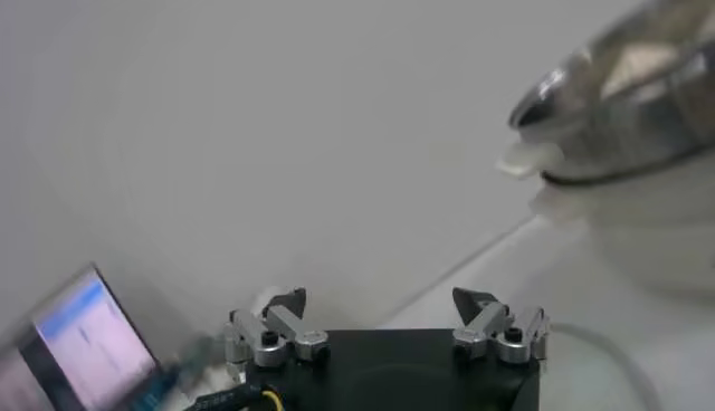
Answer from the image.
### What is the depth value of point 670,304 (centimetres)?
35.1 cm

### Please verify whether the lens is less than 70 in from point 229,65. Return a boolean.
true

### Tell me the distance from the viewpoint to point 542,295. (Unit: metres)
0.490 m

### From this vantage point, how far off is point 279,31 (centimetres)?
65.6 cm

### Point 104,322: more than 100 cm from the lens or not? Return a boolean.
false

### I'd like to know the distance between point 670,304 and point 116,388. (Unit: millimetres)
896 mm

